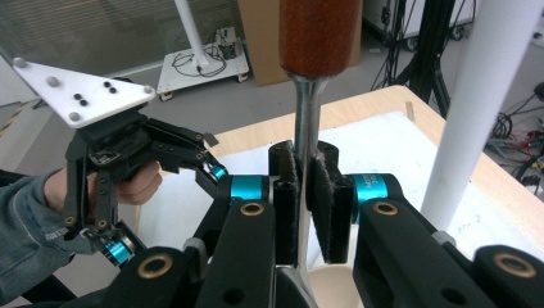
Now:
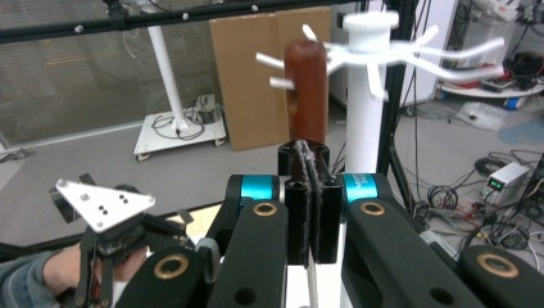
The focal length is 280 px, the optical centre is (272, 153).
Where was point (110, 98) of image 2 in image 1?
[127, 37]
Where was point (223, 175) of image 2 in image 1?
[248, 111]
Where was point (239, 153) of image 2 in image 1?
[263, 88]
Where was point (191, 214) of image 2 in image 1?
[216, 137]
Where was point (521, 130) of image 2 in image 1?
out of view
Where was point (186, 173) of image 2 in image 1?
[210, 111]
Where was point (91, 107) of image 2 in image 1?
[110, 48]
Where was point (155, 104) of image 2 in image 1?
[174, 42]
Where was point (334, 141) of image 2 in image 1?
[365, 71]
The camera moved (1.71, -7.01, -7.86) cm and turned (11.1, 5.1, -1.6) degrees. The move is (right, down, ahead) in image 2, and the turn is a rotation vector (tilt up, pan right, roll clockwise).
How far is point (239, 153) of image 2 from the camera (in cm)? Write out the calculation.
Same point in image 1: (263, 88)
Lens distortion: small
Without the rotation = (263, 88) rotated by (-11.1, -5.1, 1.6) degrees = (239, 143)
Disparity in y = 143 − 153 = -10 px
Pixels from centre = 143 − 153 = -10 px
Depth = (focal length × move down − pixels from centre × move ahead) ÷ disparity = (280 × (-7.01) − (-10) × (-7.86)) ÷ (-10) = (-1962.8 − 78.6) ÷ (-10) = -2041.4 ÷ (-10) = 204.1 cm
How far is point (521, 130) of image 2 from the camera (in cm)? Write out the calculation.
Same point in image 1: out of view, so can't triangulate
Depth ≈ 200.0 cm
